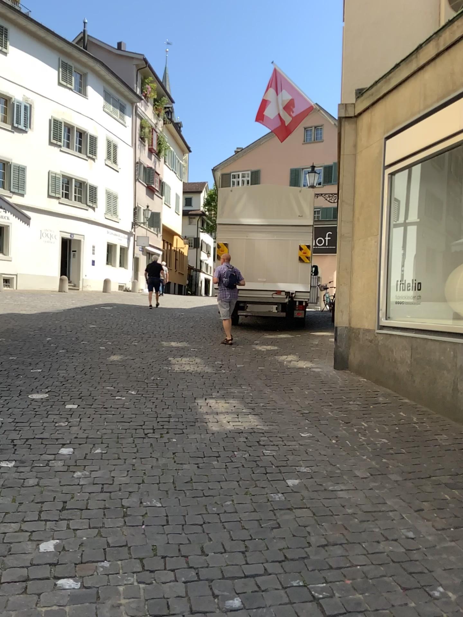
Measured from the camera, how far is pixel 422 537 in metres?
2.81

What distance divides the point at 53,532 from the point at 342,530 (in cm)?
155

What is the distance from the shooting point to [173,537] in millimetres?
2666

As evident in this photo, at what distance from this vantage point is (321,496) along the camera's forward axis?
3252mm

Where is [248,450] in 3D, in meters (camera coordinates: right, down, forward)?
(0.12, 1.12, 3.97)

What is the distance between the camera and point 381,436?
14.5 feet

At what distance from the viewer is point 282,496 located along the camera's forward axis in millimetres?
3223

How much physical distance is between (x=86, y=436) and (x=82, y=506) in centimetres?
120

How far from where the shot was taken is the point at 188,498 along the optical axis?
311 cm

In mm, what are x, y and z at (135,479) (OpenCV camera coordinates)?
(-635, 1127, 3342)

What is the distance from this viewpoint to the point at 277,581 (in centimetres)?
234

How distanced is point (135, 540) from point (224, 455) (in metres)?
1.31

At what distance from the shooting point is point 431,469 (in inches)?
146

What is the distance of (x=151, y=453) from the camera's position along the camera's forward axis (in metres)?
3.82

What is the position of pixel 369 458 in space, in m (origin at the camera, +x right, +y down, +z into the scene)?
(1.04, 1.16, 3.92)
